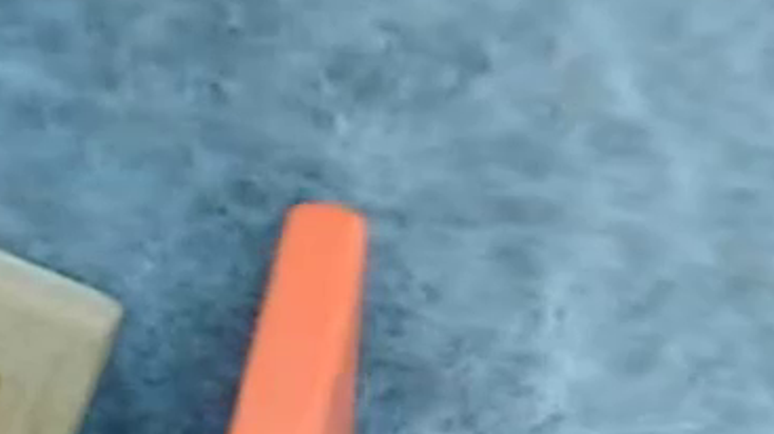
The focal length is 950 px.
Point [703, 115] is 0.0 cm above the table.
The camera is 10.6 cm above the table.
